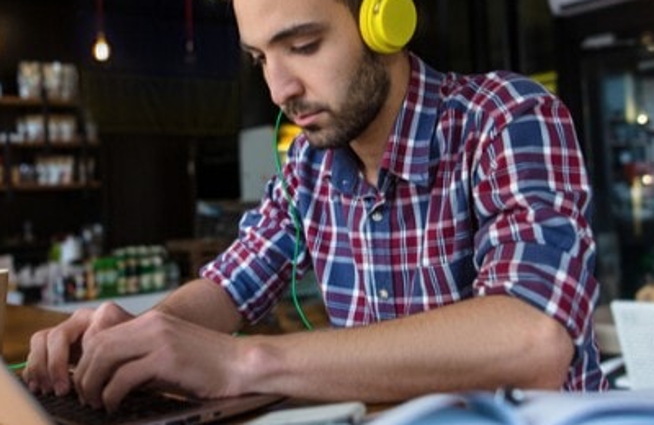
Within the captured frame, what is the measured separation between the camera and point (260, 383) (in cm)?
87

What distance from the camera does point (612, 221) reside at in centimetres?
587

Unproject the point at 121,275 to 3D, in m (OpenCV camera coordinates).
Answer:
(-1.33, 0.40, 5.51)

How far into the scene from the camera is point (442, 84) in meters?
1.41

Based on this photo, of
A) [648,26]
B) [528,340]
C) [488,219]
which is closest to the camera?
[528,340]

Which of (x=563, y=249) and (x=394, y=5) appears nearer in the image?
(x=563, y=249)

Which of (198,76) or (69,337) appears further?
(198,76)

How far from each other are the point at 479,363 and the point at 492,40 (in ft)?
18.6

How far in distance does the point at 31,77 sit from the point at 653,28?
430cm

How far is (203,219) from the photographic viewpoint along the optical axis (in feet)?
20.0

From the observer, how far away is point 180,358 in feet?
2.80

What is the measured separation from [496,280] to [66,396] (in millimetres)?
523

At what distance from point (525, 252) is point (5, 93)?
18.6ft

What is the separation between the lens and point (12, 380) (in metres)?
0.71

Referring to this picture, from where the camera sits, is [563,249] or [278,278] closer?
[563,249]

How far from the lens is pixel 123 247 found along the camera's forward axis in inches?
253

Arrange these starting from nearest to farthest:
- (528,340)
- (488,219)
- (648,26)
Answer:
1. (528,340)
2. (488,219)
3. (648,26)

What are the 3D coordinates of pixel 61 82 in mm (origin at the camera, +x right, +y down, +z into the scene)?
(-1954, -959, 6194)

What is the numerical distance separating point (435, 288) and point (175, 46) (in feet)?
18.6

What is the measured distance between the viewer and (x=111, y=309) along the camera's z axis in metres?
1.09

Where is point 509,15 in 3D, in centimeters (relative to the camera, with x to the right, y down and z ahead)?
(137, -149, 628)

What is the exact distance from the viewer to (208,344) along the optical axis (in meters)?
0.88

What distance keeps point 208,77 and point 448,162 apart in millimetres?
5676
